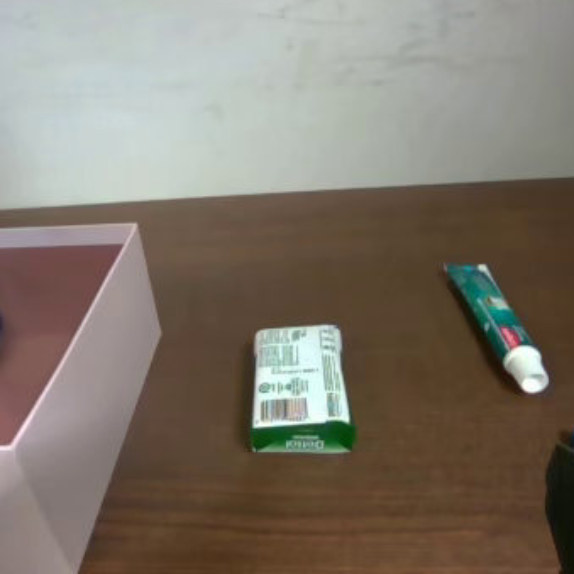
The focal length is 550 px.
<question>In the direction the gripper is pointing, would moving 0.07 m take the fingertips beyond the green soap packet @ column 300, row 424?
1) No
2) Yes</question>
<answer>1) No</answer>
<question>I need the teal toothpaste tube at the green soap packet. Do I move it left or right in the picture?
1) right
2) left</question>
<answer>2) left</answer>
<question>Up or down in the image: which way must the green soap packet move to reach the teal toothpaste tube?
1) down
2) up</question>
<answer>2) up</answer>
